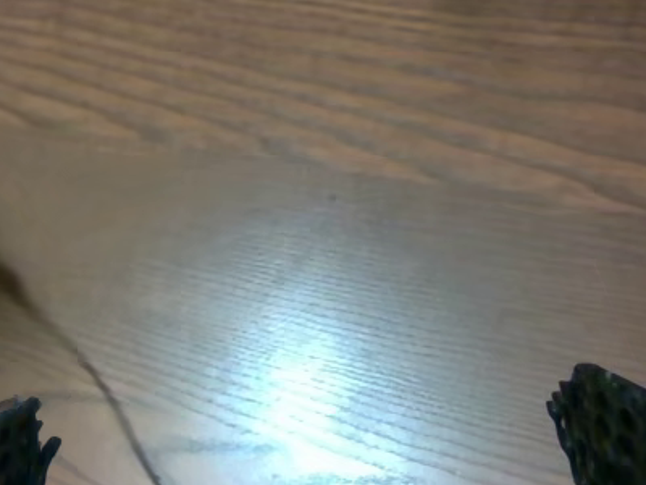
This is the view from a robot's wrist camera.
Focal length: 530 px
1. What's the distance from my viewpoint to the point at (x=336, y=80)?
11.7 inches
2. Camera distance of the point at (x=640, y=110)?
10.8 inches
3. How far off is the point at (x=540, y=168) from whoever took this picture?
11.3 inches
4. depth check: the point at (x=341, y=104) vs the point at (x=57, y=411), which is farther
The point at (x=57, y=411)
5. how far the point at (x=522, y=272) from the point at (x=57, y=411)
12.9 inches
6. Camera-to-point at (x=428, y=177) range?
11.7 inches
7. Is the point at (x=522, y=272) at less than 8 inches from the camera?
No
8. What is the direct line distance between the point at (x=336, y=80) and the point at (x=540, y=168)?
4.7 inches
